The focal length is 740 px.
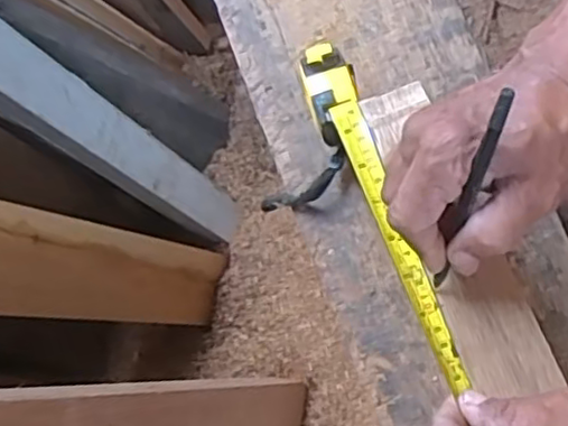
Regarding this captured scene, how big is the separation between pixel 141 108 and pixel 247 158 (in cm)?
21.9

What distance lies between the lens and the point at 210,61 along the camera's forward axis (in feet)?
3.832

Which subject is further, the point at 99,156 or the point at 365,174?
the point at 99,156

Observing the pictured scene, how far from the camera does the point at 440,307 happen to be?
0.441 meters

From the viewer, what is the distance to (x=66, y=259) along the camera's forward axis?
0.764m

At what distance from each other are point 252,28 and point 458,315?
308 mm

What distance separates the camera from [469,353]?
43.2 cm

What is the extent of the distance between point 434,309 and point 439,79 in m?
0.226

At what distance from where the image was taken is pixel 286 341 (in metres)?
0.993

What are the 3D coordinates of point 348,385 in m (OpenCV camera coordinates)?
(0.083, 0.219, 0.933)

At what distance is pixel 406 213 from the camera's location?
391 millimetres

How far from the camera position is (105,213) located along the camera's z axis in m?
0.994

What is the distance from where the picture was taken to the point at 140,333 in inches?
39.13

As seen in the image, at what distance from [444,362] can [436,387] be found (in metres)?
0.105

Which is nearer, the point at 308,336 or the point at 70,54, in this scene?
the point at 70,54

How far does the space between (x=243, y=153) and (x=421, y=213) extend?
780 mm

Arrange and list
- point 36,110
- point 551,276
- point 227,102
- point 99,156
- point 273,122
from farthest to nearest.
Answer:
point 227,102, point 99,156, point 36,110, point 273,122, point 551,276

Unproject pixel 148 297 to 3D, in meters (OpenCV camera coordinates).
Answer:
(-0.164, 0.103, 0.898)

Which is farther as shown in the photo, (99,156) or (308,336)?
(308,336)

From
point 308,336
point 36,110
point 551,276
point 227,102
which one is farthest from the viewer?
point 227,102

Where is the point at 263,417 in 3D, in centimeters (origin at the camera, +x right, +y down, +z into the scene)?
(-2.4, 24.1, 86.2)

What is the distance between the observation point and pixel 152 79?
103.2cm

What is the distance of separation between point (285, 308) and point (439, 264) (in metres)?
0.619
